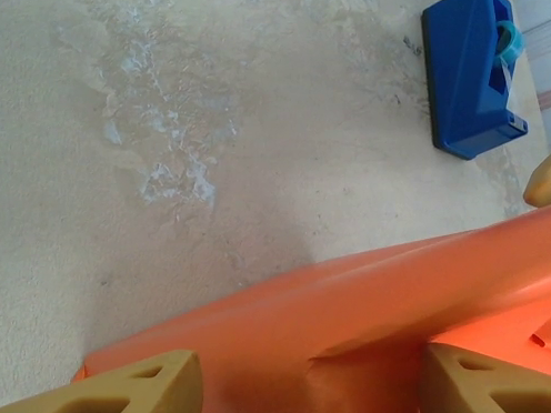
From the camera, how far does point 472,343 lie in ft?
0.316

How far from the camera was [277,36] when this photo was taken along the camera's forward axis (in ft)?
0.976

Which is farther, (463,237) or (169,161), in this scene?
(169,161)

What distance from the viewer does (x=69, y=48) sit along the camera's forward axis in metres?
0.210

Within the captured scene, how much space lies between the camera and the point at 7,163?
185mm

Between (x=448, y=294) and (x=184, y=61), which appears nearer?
(x=448, y=294)

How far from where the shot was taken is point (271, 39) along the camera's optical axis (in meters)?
0.294

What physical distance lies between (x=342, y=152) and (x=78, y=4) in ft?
0.613

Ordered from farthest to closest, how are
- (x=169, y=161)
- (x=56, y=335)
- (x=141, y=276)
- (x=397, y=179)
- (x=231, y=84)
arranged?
(x=397, y=179) → (x=231, y=84) → (x=169, y=161) → (x=141, y=276) → (x=56, y=335)

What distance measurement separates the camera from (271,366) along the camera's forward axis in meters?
0.096

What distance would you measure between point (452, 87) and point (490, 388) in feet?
1.224

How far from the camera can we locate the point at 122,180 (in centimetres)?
21.3

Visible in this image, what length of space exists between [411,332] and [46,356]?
0.516ft

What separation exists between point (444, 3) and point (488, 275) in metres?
0.411

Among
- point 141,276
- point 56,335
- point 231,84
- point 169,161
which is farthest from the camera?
point 231,84

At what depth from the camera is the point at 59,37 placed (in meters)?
0.208

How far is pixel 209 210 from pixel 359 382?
0.163 metres

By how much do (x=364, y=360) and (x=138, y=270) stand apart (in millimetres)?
146

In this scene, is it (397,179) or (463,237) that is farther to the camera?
(397,179)

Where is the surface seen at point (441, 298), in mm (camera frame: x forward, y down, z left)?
(82, 18, -32)

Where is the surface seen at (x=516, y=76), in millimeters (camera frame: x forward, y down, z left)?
(569, -179, -329)

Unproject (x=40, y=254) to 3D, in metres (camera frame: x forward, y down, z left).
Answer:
(0.186, 0.020, 0.098)

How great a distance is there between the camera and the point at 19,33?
0.648 feet
